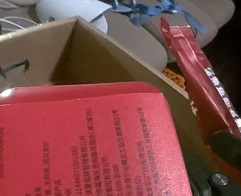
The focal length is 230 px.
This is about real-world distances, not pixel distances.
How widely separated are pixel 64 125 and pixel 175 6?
1.037m

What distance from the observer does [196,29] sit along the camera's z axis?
3.029 feet

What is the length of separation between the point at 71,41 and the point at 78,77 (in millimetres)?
56

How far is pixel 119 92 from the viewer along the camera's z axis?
0.088 meters

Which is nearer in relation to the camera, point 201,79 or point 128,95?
point 128,95

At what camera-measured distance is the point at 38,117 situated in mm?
77

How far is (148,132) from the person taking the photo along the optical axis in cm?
8.1

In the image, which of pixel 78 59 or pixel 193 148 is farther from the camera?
pixel 78 59

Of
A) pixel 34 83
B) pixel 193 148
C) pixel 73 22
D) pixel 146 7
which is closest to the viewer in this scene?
pixel 193 148

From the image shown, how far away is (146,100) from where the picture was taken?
0.088m

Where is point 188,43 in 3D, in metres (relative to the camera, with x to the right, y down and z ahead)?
(0.065, -0.049, 0.205)

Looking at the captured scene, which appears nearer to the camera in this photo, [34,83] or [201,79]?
[201,79]

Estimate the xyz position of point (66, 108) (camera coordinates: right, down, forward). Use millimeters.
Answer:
(-19, 4, 80)

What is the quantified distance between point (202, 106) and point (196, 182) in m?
0.102

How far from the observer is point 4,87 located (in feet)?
0.922

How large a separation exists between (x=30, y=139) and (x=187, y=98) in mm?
206

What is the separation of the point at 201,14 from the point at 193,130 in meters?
1.097

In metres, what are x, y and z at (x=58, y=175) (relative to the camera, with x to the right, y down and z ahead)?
(-0.019, 0.025, 0.068)

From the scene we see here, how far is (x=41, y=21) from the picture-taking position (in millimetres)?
609

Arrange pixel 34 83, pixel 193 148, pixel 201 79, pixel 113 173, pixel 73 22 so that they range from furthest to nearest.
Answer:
1. pixel 34 83
2. pixel 73 22
3. pixel 193 148
4. pixel 201 79
5. pixel 113 173

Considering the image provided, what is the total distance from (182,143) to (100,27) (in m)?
0.497

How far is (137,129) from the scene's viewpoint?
3.18 inches

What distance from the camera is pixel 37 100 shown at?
0.082 m
